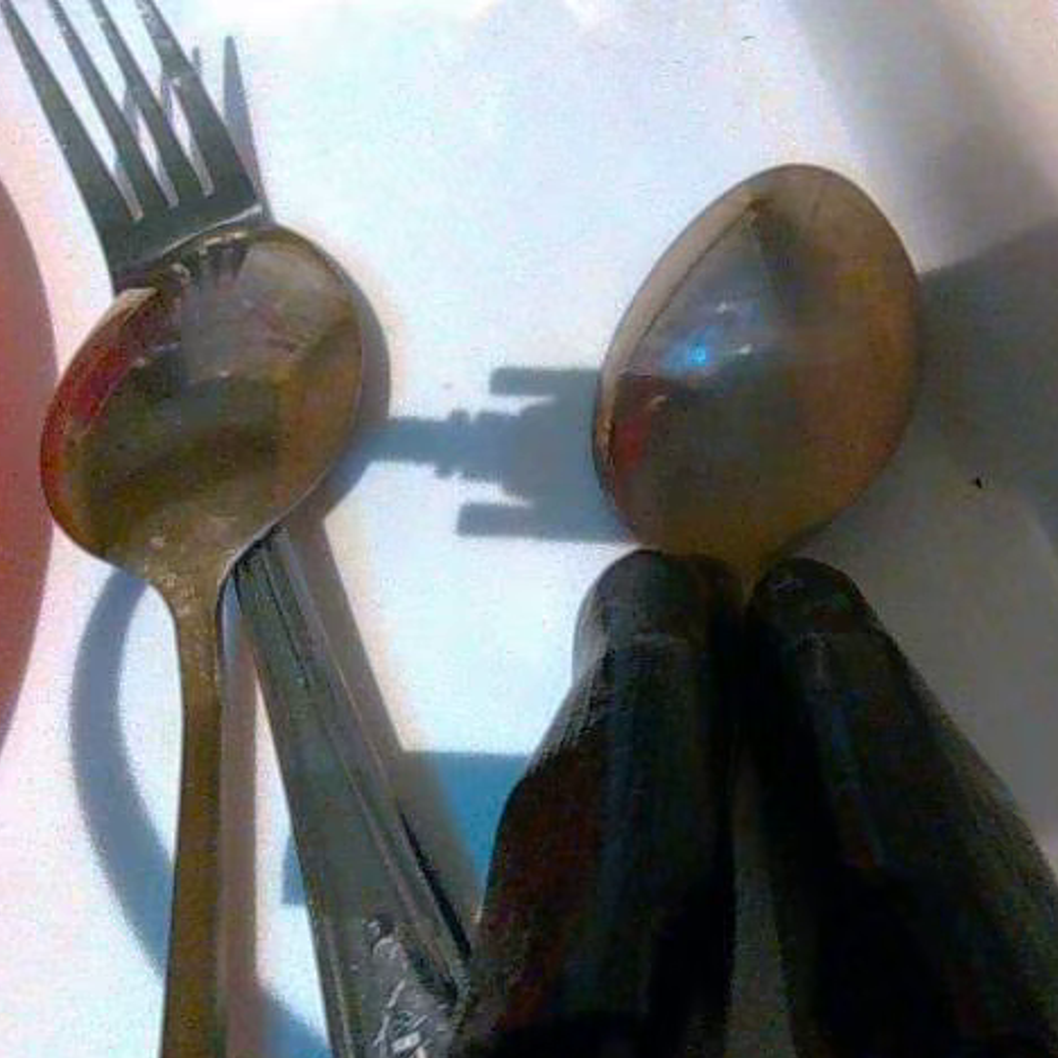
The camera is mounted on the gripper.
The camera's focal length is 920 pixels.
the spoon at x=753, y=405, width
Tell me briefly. The real width of the spoon at x=753, y=405 is roughly 4.6 cm.
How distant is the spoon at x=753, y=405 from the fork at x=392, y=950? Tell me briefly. Taking depth into account, the fork at x=392, y=950 and the spoon at x=753, y=405 are 6.6 cm apart.
